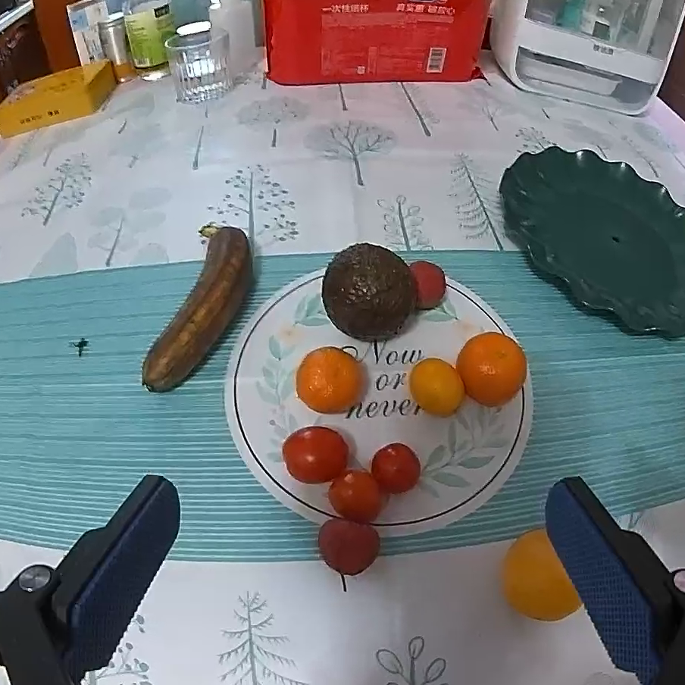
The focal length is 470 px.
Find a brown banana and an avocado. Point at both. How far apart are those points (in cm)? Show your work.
Brown banana: at (223, 286), depth ≈ 30.0 cm
Avocado: at (370, 282), depth ≈ 27.7 cm
Offset in the image plane ≈ 9.7 cm
Depth offset = 30.0 - 27.7 = 2.3 cm
Distance = √(offset in the image plane² + depth offset²) = √(9.7² + 2.3²) = 10.0 cm
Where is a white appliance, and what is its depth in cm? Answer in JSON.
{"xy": [589, 8], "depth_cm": 43.7}
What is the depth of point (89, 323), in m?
0.319
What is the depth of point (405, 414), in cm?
28.9
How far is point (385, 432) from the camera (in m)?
0.283
